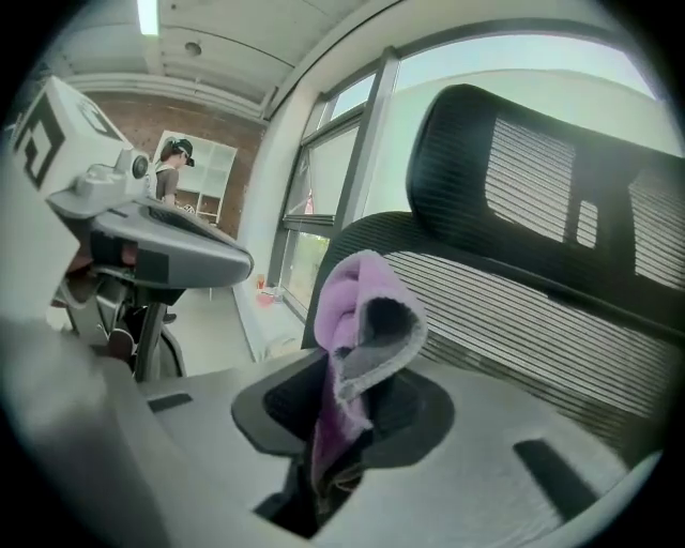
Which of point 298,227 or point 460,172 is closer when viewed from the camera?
point 460,172

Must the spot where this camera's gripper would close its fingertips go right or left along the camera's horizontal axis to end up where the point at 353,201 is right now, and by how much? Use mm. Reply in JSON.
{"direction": "right", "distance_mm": 58}

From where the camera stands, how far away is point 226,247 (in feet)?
0.326

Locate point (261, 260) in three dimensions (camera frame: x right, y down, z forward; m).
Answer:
(-0.831, -0.092, 1.532)

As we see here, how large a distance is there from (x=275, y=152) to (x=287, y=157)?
12.8 cm

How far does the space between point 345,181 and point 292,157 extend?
3.304 ft

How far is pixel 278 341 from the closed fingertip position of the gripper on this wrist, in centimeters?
81.1

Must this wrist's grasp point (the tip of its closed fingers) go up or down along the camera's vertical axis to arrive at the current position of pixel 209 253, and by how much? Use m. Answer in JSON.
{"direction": "up", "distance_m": 0.063}

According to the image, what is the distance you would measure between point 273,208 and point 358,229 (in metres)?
1.575

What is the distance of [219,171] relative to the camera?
5.306ft

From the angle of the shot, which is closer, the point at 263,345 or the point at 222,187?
the point at 263,345

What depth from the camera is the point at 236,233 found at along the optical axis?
2.175 m

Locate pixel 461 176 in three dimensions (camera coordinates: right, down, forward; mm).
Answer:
(79, -63, 85)

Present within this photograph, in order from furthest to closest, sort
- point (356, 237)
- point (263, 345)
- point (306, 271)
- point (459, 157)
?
1. point (306, 271)
2. point (263, 345)
3. point (356, 237)
4. point (459, 157)

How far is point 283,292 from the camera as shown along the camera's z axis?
4.482 feet

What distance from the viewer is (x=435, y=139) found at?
7.9 cm

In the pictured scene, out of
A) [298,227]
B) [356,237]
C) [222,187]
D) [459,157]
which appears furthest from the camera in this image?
[222,187]

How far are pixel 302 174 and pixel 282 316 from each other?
1.335 metres

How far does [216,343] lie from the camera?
109.0 cm

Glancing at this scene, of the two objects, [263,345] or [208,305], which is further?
[208,305]

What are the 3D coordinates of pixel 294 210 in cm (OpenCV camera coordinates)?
(-48.8, -59.2, 152.2)

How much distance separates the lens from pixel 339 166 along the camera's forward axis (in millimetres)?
1093

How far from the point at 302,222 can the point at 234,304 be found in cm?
137.8

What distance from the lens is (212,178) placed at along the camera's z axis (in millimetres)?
1583

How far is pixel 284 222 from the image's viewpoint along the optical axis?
4.842 ft

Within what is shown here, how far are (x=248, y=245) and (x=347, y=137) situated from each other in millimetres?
1278

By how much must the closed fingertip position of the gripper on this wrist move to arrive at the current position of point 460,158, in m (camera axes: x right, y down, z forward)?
(0.084, -0.126, -0.026)
